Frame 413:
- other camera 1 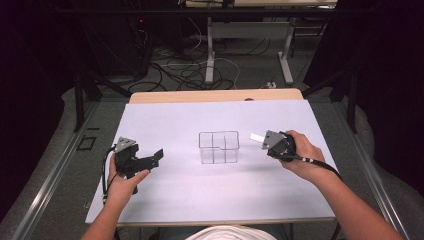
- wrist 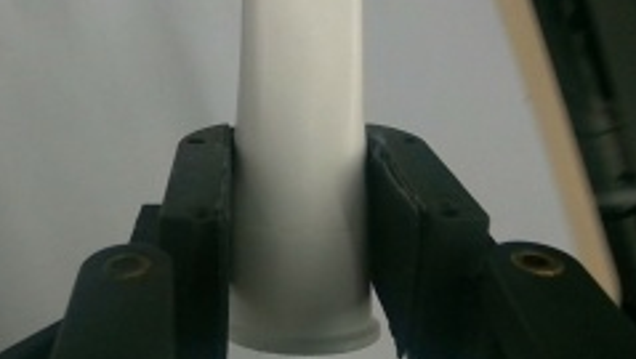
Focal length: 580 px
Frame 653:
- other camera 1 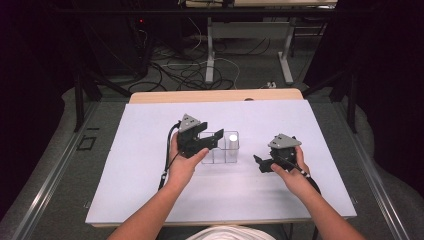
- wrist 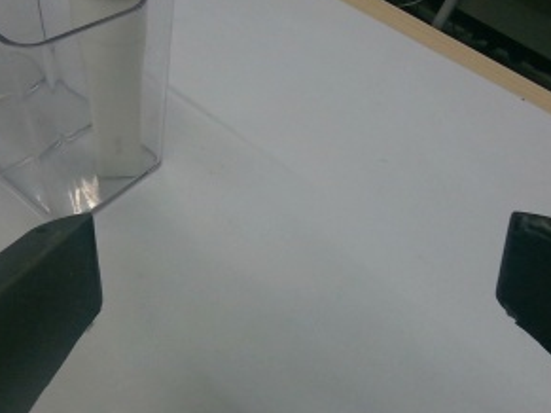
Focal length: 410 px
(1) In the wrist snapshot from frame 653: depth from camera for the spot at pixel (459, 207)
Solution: 23.4cm.
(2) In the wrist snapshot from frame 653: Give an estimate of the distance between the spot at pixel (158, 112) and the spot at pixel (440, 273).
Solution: 15.2cm.
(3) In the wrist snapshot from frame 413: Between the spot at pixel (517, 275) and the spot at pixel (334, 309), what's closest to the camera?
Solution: The spot at pixel (517, 275).
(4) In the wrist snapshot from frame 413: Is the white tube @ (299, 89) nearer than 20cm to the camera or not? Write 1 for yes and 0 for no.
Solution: 1
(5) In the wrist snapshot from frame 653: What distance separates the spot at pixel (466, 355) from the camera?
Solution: 18.0cm.
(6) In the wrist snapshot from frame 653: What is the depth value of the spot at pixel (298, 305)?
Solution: 17.4cm.
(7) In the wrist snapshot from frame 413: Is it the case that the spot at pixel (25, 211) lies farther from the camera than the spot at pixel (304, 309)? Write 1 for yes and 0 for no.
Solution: 1
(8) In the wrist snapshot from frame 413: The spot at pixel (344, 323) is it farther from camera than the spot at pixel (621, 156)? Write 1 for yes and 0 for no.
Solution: 0
